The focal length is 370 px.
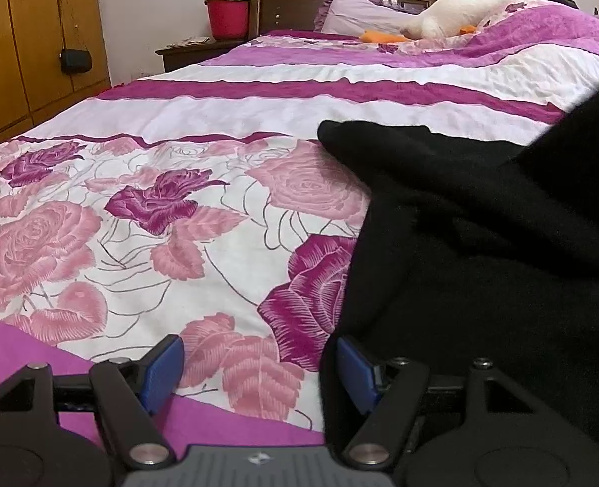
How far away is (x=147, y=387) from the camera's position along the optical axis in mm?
97

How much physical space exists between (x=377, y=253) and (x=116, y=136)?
0.386m

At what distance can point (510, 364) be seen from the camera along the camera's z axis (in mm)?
142

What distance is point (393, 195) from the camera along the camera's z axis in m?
0.244

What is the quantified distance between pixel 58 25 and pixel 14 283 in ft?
7.600

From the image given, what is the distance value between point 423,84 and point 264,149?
0.463m

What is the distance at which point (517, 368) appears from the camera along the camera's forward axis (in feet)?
0.459

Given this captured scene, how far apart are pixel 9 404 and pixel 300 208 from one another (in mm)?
207

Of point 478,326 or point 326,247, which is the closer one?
point 478,326

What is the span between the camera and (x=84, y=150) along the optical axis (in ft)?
1.288

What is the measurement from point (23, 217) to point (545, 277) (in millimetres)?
398

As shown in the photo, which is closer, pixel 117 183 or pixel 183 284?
pixel 183 284

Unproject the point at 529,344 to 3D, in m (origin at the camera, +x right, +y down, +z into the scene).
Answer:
(0.111, 0.046, 0.149)

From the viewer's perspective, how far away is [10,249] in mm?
225

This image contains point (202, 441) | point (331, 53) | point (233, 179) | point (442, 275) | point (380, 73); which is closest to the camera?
point (202, 441)

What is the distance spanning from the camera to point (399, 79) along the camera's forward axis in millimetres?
693

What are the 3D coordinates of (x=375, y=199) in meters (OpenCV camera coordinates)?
(0.051, -0.030, 0.245)

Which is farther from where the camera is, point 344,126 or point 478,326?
point 344,126

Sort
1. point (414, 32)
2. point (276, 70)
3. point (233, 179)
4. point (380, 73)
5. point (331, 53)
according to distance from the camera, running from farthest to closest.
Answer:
1. point (414, 32)
2. point (331, 53)
3. point (276, 70)
4. point (380, 73)
5. point (233, 179)

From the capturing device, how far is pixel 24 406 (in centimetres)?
6.9

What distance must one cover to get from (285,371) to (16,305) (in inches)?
6.73

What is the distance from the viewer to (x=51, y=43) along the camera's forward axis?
1602 millimetres

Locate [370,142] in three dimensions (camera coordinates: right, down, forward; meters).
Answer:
(0.055, -0.077, 0.275)
